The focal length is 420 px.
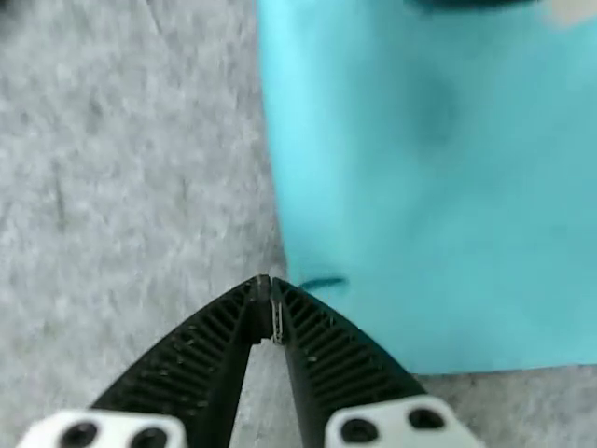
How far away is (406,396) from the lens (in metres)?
0.081

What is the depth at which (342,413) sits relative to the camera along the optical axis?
7.5 centimetres

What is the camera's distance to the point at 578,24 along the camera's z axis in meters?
0.160

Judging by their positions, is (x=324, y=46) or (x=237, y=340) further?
(x=324, y=46)

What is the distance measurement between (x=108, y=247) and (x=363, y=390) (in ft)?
0.328

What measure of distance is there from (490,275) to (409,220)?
3.6 cm

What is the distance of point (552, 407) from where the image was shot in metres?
0.157

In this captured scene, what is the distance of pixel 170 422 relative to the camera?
0.072 m

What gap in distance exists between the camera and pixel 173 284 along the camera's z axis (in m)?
0.146

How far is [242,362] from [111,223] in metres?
0.071

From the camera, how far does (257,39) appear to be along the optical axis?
155 mm

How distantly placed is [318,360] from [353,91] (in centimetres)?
9.2

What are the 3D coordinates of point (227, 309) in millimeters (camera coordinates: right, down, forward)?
(-16, 24, 113)

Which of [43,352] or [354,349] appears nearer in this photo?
[354,349]

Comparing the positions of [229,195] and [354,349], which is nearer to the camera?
[354,349]

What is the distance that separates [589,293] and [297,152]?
0.394 feet

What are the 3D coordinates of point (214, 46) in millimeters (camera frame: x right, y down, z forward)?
(-26, -62, 152)

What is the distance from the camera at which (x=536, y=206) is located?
0.158 meters

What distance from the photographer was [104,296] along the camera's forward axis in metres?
0.143

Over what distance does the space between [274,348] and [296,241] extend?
0.125ft

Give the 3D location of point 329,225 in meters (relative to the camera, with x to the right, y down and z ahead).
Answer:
(0.015, 0.002, 0.145)
